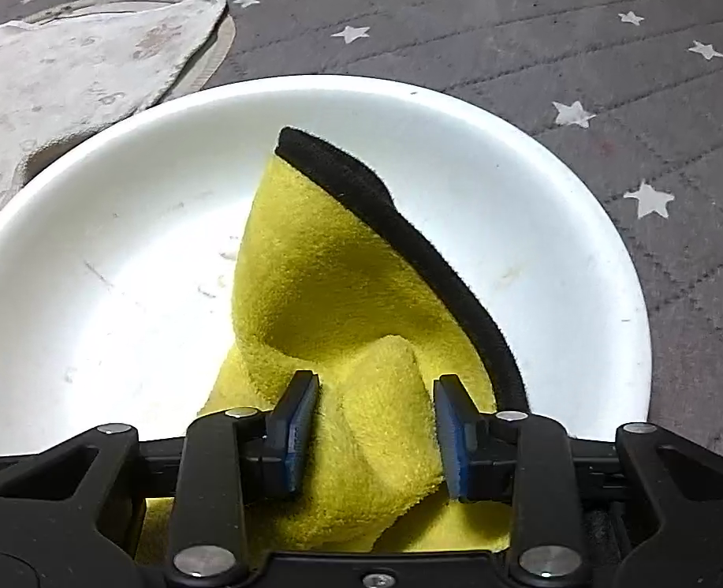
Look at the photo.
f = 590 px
**depth from camera for the surface at (130, 22)**
397 millimeters

**How far from the camera would you say the surface at (675, 153) is?**
256 millimeters

**The surface at (87, 9) is it farther from camera than the surface at (575, 121)? (yes/no)**
yes

**Which is at a greater distance from the camera, the surface at (326, 308) or the surface at (716, 193)?**
the surface at (716, 193)

